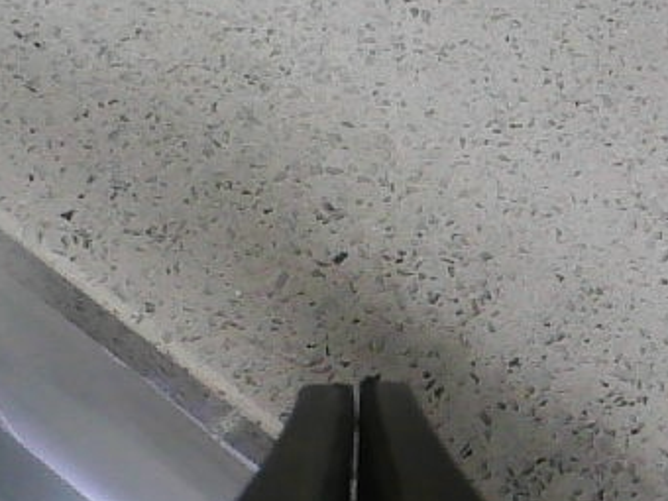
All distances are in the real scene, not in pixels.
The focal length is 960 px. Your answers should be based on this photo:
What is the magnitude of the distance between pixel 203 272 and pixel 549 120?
103mm

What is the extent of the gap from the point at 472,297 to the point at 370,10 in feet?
0.302

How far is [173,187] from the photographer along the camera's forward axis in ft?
0.794

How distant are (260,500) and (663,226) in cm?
18.7

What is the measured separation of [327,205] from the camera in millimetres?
242

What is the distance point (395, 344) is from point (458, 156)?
0.187ft

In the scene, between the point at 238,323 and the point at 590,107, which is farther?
the point at 590,107

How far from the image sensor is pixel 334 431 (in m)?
0.099

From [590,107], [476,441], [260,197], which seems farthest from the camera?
[590,107]

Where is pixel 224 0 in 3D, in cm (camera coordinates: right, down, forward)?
(-3.1, -7.0, 27.0)

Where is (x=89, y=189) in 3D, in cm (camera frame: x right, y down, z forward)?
(-6.0, -1.5, 23.8)

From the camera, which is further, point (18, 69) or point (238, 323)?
point (18, 69)

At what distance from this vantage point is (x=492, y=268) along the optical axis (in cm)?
23.8

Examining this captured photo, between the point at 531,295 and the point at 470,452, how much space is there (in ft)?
0.140

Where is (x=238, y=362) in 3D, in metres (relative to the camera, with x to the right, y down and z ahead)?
(-0.022, 0.025, 0.221)

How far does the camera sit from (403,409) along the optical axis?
105mm

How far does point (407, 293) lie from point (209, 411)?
0.054 m

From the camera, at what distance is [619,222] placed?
24.6 centimetres

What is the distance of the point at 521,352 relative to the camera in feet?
0.748

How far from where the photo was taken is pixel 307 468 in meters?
0.091

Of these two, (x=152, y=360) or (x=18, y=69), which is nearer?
(x=152, y=360)

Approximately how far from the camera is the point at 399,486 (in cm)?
8.8

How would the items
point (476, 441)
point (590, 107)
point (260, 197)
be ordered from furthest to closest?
1. point (590, 107)
2. point (260, 197)
3. point (476, 441)
